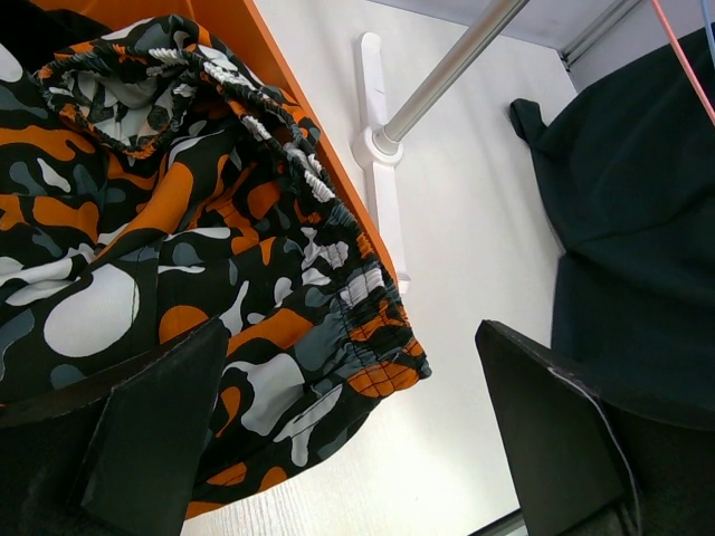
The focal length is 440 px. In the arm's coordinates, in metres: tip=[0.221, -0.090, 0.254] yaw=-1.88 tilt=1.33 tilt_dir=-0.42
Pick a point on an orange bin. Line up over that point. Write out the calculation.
Orange bin: pixel (235, 21)
Going straight down, the gripper lands at: (313, 354)
Gap right in the image ≈ -0.054 m
Gap up in the image ≈ 0.249 m
Image right, in the arm's axes = (cos(yaw), sin(yaw)) = (cos(-1.88), sin(-1.88)) = (-0.304, -0.953)
Image up, in the arm's axes = (-sin(yaw), cos(yaw)) = (0.953, -0.304)
Move = gap right * image right + gap up * image up = -0.054 * (-0.304, -0.953) + 0.249 * (0.953, -0.304) = (0.254, -0.024) m
Goal = tip + move = (0.221, -0.090) + (0.254, -0.024) = (0.475, -0.114) m
Length of the move = sqrt(0.254^2 + (-0.024)^2) = 0.255 m
Already lined up (within 0.02 m)? 0.255 >= 0.02, so no
